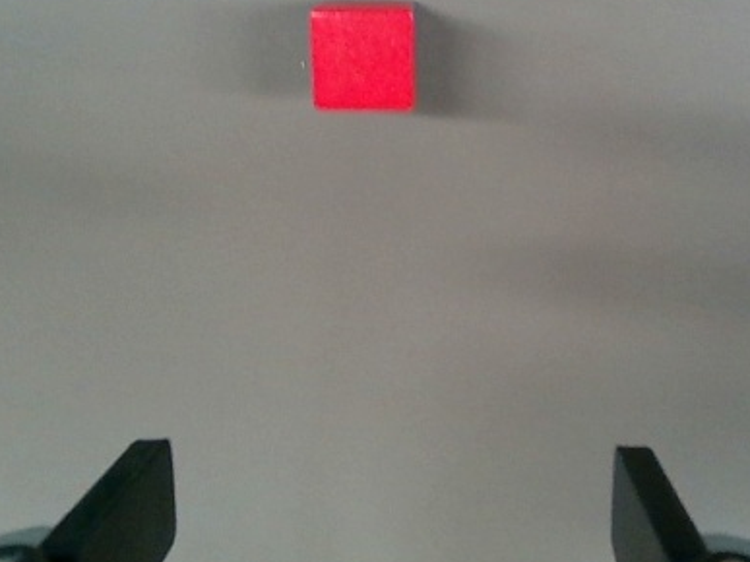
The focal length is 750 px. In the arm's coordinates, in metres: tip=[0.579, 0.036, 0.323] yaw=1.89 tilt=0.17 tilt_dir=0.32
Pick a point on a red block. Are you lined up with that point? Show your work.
Red block: pixel (363, 57)
Where the gripper would land: (427, 139)
Gap right in the picture ≈ -0.029 m
Gap up in the picture ≈ 0.062 m
Picture right, in the arm's axes = (cos(yaw), sin(yaw)) = (cos(1.89), sin(1.89)) = (-0.314, 0.949)
Picture up, in the arm's axes = (-sin(yaw), cos(yaw)) = (-0.949, -0.314)
Move = gap right × picture right + gap up × picture up = -0.029 × (-0.314, 0.949) + 0.062 × (-0.949, -0.314) = (-0.050, -0.047) m
Goal = tip + move = (0.579, 0.036) + (-0.050, -0.047) = (0.529, -0.011) m
Distance to move = √((-0.050)² + (-0.047)²) = 0.069 m
Lined up (within 0.02 m)? 0.069 ≥ 0.02, so no
